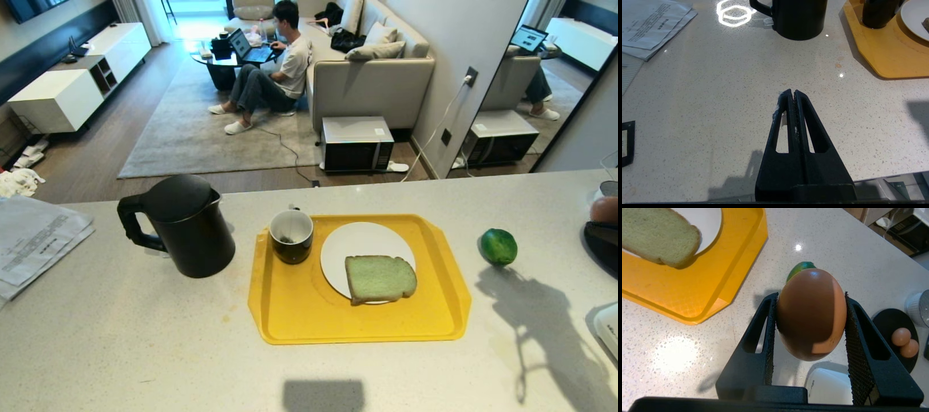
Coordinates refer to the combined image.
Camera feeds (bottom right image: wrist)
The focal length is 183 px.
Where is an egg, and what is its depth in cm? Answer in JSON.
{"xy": [811, 314], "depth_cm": 9.4}
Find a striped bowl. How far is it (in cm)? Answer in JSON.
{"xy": [926, 308], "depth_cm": 54.9}
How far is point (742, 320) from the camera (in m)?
0.38
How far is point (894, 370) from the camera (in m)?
0.07
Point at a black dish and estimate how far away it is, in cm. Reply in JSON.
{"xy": [894, 321], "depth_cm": 52.3}
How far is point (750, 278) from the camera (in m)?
0.39
